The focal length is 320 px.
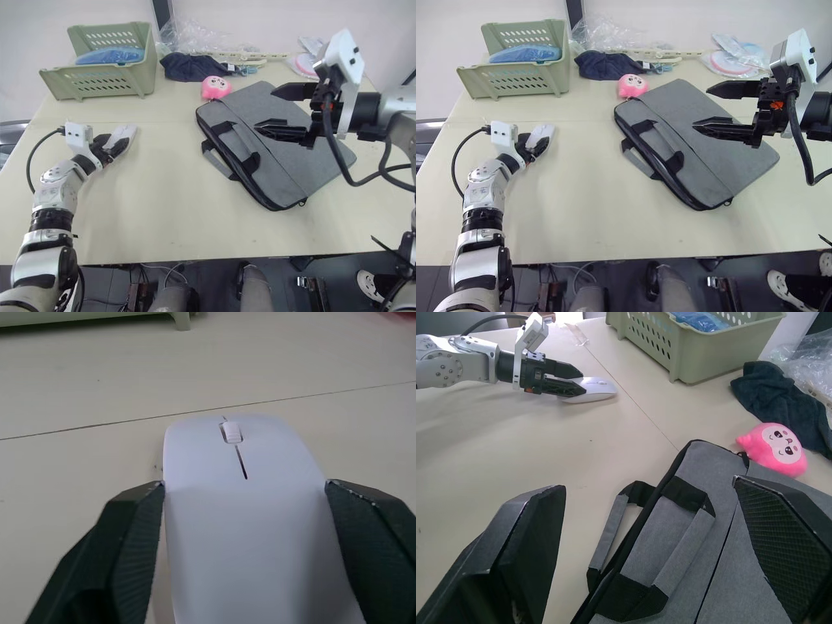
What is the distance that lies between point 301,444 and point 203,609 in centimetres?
6.8

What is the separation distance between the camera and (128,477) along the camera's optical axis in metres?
0.144

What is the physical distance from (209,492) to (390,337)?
0.257 m

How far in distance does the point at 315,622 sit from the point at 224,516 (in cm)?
3.6

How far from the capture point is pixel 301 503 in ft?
0.309

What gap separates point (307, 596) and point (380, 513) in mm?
28

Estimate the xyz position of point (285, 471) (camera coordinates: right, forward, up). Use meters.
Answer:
(0.025, 0.105, -0.001)

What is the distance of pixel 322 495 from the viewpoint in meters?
0.097

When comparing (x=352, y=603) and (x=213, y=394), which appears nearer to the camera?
(x=352, y=603)

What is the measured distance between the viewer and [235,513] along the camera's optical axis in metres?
0.092

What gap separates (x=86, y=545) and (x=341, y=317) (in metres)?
0.318

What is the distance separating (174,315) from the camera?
24.1cm

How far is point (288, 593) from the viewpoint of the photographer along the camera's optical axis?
0.078 metres

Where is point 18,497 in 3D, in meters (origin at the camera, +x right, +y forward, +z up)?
(-0.079, 0.135, -0.012)

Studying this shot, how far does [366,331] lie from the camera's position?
0.272 metres

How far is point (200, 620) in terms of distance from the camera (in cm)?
7.7

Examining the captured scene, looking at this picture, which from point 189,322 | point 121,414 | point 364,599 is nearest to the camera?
point 364,599

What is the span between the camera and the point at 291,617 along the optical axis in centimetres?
7.6

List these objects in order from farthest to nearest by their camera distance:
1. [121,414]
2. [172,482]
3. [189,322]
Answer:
[189,322] > [121,414] > [172,482]

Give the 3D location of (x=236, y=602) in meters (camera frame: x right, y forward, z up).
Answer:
(0.007, 0.077, -0.033)

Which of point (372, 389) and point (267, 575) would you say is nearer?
point (267, 575)

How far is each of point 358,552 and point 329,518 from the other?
0.058 ft

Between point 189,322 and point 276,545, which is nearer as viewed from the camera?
point 276,545
